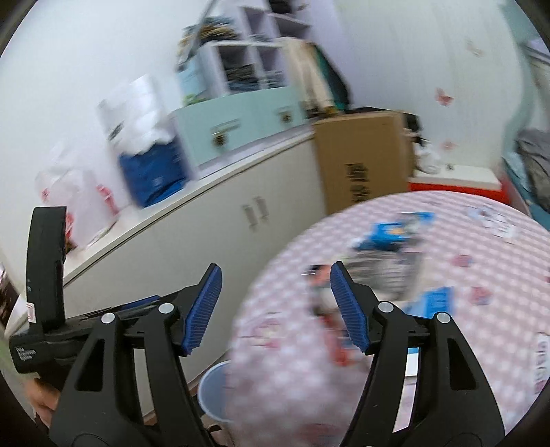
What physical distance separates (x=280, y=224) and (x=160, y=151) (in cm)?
60.6

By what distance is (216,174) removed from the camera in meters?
0.79

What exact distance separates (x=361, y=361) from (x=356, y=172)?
0.97 m

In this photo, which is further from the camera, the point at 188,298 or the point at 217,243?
the point at 217,243

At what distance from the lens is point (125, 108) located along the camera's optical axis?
0.55m

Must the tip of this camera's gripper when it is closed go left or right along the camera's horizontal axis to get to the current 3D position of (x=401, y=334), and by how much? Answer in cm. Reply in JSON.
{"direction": "right", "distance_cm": 4.3}

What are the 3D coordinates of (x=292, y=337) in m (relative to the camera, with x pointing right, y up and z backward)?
(0.019, -0.142, -0.209)

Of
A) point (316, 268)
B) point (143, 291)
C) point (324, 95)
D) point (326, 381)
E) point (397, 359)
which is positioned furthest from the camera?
point (324, 95)

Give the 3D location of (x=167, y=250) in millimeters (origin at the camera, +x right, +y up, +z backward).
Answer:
(-346, -122, -603)

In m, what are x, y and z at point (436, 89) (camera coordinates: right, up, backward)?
(1.102, 0.840, -0.956)

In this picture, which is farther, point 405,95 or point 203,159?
point 405,95

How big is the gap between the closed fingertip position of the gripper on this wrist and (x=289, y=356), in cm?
13.1

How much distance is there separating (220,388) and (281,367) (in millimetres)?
676

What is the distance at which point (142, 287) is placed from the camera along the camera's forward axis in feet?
1.77

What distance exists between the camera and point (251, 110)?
892 millimetres

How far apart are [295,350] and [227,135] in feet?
2.69

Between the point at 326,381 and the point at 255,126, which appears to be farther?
the point at 255,126

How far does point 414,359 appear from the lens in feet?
0.44

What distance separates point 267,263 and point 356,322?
90.1 centimetres

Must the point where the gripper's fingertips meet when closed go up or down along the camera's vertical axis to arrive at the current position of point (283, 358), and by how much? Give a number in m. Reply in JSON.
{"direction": "down", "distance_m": 0.120}

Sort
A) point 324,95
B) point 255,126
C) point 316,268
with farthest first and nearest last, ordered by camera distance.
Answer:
point 324,95
point 255,126
point 316,268

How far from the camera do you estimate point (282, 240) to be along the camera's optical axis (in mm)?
1001

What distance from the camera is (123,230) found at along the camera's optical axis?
0.53 metres

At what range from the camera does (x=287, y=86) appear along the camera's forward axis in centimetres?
109.8

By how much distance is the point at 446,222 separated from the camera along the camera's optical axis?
285mm

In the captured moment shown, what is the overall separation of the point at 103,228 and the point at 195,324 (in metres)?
0.74

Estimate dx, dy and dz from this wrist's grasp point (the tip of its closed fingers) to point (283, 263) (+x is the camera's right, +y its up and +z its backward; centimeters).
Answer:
(1.1, -4.6, -20.5)
